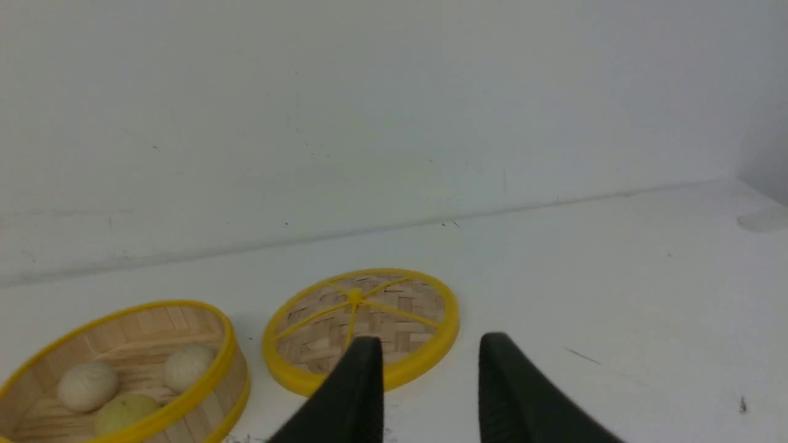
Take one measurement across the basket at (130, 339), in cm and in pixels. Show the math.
Physical span ≈ 22.9 cm
Edge pixels: (16, 371), (247, 371)
Span in the image = 247 − 16 = 231 px
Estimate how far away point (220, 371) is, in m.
0.514
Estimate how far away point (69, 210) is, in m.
0.862
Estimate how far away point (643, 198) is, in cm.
81.0
